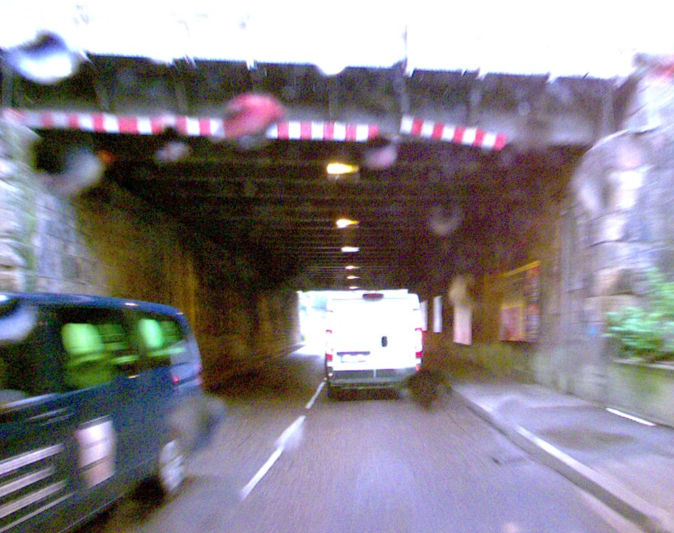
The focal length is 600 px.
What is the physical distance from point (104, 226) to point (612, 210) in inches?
371

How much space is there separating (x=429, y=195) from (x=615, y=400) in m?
7.73

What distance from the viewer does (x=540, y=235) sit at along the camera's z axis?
42.1 feet

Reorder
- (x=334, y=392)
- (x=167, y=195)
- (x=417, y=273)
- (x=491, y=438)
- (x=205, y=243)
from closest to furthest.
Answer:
(x=491, y=438) < (x=334, y=392) < (x=167, y=195) < (x=205, y=243) < (x=417, y=273)

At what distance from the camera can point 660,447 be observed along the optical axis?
5.93 m

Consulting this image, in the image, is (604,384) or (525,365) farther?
(525,365)

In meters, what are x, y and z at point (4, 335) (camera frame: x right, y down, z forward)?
(-2.08, 0.46, 4.39)

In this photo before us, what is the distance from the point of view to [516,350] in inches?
574

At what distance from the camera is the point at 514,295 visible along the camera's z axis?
14793mm

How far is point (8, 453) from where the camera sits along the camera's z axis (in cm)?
358

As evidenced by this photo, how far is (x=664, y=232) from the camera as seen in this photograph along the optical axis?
924 centimetres

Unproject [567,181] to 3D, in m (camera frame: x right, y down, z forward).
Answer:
(4.52, -1.65, 11.23)

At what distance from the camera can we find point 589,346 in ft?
31.7

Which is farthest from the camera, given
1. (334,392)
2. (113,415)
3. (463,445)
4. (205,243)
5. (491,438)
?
(205,243)

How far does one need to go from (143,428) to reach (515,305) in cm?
1141

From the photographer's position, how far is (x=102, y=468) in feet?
14.8

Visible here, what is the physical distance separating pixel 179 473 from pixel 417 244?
1740 centimetres

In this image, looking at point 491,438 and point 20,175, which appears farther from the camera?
point 20,175

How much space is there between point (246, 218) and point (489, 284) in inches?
290

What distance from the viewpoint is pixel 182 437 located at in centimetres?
615

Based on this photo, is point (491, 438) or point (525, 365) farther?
point (525, 365)

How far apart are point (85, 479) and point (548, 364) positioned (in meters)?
9.71

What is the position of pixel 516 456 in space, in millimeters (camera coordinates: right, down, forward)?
(2140, 2212, 6724)
